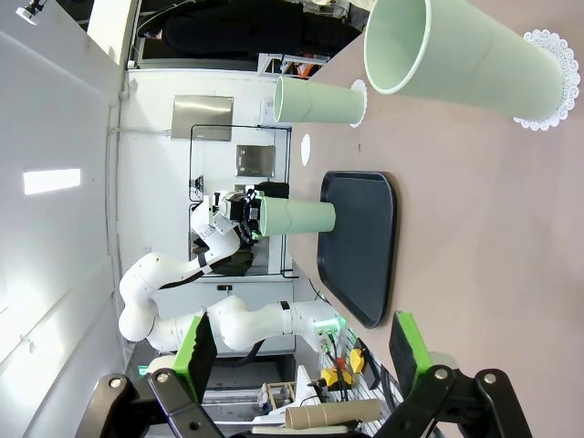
[request] the mint-green cup near x=283, y=216 how wide
[reply] Around 6.9 centimetres across.
[request] Report the depth value at the mint-green cup near x=283, y=216.
[reply] Around 68.8 centimetres.
[request] Need the mint-green cup near x=283, y=216's length.
[reply] close to 16.5 centimetres
